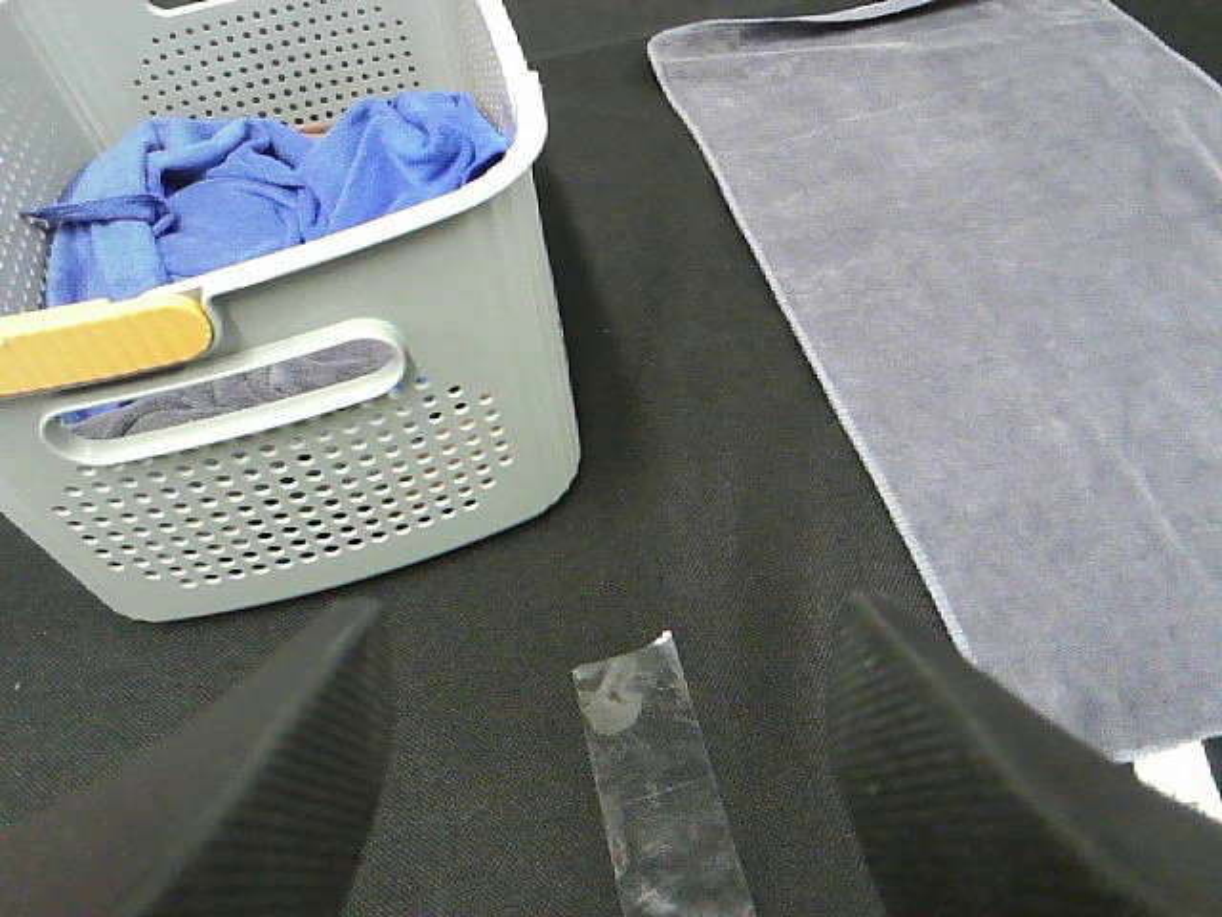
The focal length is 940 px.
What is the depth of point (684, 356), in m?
0.497
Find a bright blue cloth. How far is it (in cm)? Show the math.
Location: (188, 199)
Edge pixels: (53, 235), (472, 104)
Size in the image = √((472 − 53)² + (235 − 104)²) = 439 px
Physical size ≈ 22.0 cm
Distance = focal length × physical size ÷ size in the image = 940 × 22.0 ÷ 439 = 47.1 cm
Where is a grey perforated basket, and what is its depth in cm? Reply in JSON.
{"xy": [375, 472], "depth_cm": 37.6}
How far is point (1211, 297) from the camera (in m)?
0.481
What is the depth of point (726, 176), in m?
0.592
